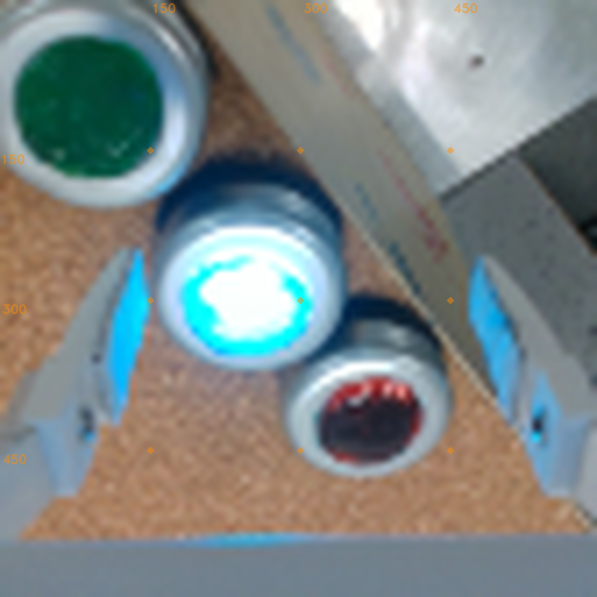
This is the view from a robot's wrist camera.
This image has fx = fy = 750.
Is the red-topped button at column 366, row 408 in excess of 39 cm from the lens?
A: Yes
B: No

B

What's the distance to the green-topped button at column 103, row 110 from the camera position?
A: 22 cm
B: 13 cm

A

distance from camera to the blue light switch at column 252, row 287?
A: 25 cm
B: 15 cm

A

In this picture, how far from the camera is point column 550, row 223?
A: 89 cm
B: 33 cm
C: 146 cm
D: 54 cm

C

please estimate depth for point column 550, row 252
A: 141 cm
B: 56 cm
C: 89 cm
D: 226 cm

A

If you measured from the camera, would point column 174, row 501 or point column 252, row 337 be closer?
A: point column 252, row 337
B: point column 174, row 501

A

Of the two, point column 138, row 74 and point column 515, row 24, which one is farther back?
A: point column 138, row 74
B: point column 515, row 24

B

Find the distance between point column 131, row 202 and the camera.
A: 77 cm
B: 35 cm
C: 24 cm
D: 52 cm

C

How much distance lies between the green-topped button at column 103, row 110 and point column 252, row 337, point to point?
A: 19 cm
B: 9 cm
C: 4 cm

B

